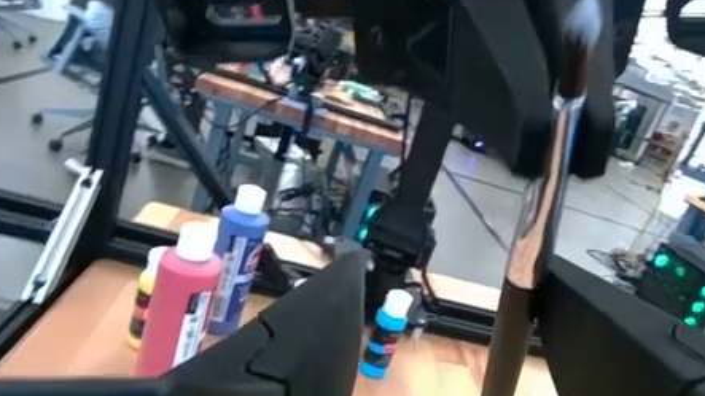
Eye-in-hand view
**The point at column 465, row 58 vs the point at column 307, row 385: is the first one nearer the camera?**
no

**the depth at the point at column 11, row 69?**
391.5cm

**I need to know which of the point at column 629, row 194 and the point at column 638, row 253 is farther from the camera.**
the point at column 629, row 194

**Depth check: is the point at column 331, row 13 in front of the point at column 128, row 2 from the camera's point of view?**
yes

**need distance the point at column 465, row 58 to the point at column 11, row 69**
461.4cm

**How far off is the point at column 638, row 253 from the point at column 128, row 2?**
479.5cm

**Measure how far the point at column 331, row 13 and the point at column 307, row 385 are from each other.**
11.5cm

